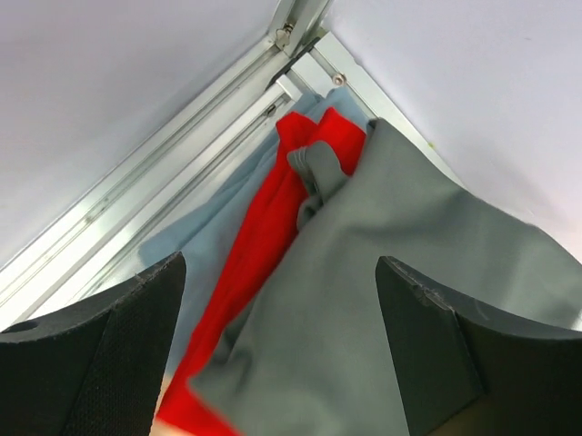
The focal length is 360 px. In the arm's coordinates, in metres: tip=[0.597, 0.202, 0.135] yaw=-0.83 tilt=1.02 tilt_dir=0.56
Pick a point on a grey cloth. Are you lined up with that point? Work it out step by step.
Grey cloth: pixel (302, 365)
Going straight down, the gripper lands at: (254, 263)
Gap right in the image ≈ 0.015 m
Gap up in the image ≈ -0.047 m
Image right, in the arm's axes = (cos(yaw), sin(yaw)) = (cos(-0.83), sin(-0.83)) = (0.675, -0.738)
Image up, in the arm's axes = (-sin(yaw), cos(yaw)) = (0.738, 0.675)
Move = gap right × image right + gap up × image up = 0.015 × (0.675, -0.738) + (-0.047) × (0.738, 0.675) = (-0.025, -0.043) m
New position = tip + move = (0.597, 0.202) + (-0.025, -0.043) = (0.572, 0.159) m
Length of the move = √((-0.025)² + (-0.043)²) = 0.050 m
Lined up (within 0.02 m)? 0.050 ≥ 0.02, so no
